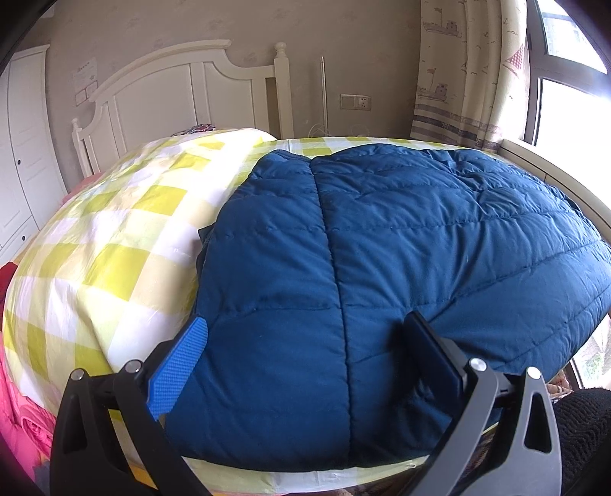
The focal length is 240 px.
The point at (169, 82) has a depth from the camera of 843 mm.
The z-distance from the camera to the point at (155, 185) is 250 mm.
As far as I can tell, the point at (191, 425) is 75 mm from the camera.
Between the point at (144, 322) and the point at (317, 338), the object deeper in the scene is the point at (144, 322).
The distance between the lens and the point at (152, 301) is 154 mm.
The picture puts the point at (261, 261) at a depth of 129 mm.
